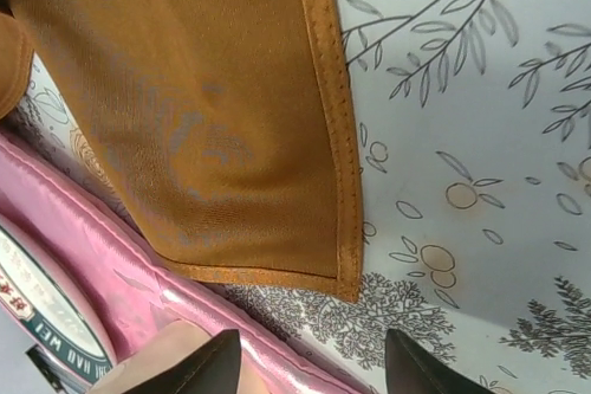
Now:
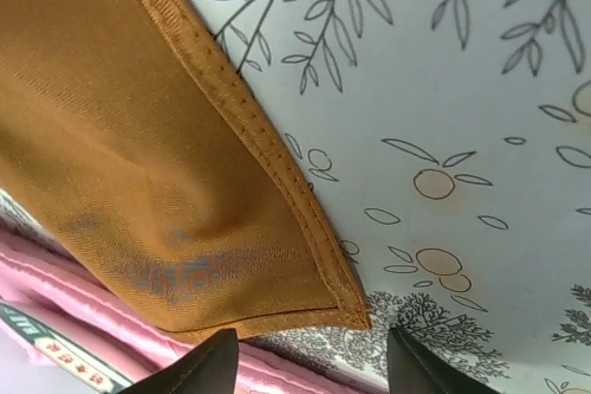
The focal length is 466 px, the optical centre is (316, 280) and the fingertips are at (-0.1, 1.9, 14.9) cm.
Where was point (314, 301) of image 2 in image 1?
[317, 268]
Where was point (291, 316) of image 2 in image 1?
[290, 275]
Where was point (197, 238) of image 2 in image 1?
[236, 185]
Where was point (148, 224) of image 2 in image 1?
[193, 159]
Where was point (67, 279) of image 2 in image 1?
[66, 189]
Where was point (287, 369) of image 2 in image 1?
[256, 327]
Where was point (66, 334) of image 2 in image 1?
[26, 247]
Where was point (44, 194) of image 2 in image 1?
[98, 103]
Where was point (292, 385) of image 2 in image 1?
[259, 340]
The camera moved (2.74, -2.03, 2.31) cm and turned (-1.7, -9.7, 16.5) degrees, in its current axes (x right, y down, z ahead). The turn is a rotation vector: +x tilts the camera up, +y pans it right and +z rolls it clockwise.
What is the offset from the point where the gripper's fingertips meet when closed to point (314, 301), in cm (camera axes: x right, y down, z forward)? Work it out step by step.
Same point in image 1: (317, 268)
Lens distortion: small
With the camera's turn undone = (317, 268) rotated by (1.7, 9.7, -16.5) degrees = (390, 243)
Disparity in x = 390 − 314 = 76 px
Pixels from centre = 390 − 316 = 74 px
Depth = (focal length × move right − pixels from centre × move ahead) ÷ disparity = (466 × 2.74 − 74 × 2.31) ÷ 76 = (1276.84 − 170.94) ÷ 76 = 1105.9 ÷ 76 = 14.6 cm
Right of the camera = (x − centre x) × depth ÷ focal length = (314 − 316) × 14.6 ÷ 466 = -0.1 cm
Down from the camera = (y − centre y) × depth ÷ focal length = (301 − 280) × 14.6 ÷ 466 = 0.7 cm
Offset = (right, down, depth) − fingertips = (-0.1, 0.7, 14.6) − (-0.1, 1.9, 14.9) = (0.0, -1.2, -0.3) cm
Is that point where the fingertips would close? maybe
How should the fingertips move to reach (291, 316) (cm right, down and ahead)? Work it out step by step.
Same point in image 1: (290, 275)
Lens distortion: small
With the camera's turn undone = (290, 275) rotated by (1.7, 9.7, -16.5) degrees = (366, 258)
Disparity in x = 366 − 291 = 75 px
Pixels from centre = 366 − 316 = 50 px
Depth = (focal length × move right − pixels from centre × move ahead) ÷ disparity = (466 × 2.74 − 50 × 2.31) ÷ 75 = (1276.84 − 115.5) ÷ 75 = 1161.34 ÷ 75 = 15.5 cm
Right of the camera = (x − centre x) × depth ÷ focal length = (291 − 316) × 15.5 ÷ 466 = -0.8 cm
Down from the camera = (y − centre y) × depth ÷ focal length = (316 − 280) × 15.5 ÷ 466 = 1.2 cm
Offset = (right, down, depth) − fingertips = (-0.8, 1.2, 15.5) − (-0.1, 1.9, 14.9) = (-0.7, -0.7, 0.6) cm
Is that point where the fingertips would close? maybe
